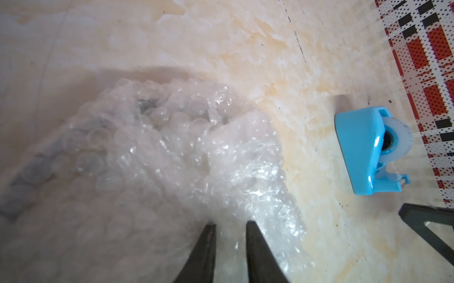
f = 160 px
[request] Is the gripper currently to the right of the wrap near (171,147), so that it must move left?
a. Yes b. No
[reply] a
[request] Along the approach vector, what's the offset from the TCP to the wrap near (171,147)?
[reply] 0.011 m
